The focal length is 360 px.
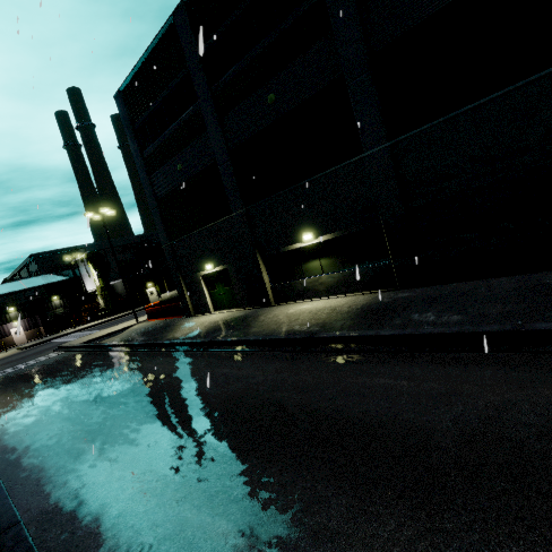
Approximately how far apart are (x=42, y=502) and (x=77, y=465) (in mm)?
1019

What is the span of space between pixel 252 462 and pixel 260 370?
13.4ft

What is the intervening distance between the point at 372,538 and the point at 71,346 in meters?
29.2

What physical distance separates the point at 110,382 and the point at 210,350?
3.71m

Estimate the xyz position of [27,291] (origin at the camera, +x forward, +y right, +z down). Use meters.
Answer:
(55.01, -37.63, 2.63)

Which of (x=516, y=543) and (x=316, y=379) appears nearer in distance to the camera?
(x=516, y=543)

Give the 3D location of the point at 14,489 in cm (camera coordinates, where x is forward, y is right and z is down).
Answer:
(646, -481, 394)

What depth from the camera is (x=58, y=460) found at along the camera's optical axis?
7.16m

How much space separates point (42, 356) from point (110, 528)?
28.8 meters

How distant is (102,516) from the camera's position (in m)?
4.84

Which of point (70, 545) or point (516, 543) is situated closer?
point (516, 543)

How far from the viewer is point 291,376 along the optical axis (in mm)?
8147

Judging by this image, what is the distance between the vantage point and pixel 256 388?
800cm

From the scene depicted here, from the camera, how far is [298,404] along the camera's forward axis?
6.58 meters

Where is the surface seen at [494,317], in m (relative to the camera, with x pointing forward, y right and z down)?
(8.44, 5.15, 1.02)

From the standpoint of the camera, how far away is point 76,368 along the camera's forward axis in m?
18.0

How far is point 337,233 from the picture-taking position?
15101mm

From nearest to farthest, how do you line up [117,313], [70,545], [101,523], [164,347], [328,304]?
1. [70,545]
2. [101,523]
3. [328,304]
4. [164,347]
5. [117,313]

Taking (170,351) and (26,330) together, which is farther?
(26,330)

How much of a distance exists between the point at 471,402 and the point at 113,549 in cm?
499

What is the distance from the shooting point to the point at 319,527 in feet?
11.7

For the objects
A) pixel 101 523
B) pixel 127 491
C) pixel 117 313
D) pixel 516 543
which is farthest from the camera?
pixel 117 313

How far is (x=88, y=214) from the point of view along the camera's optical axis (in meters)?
30.1
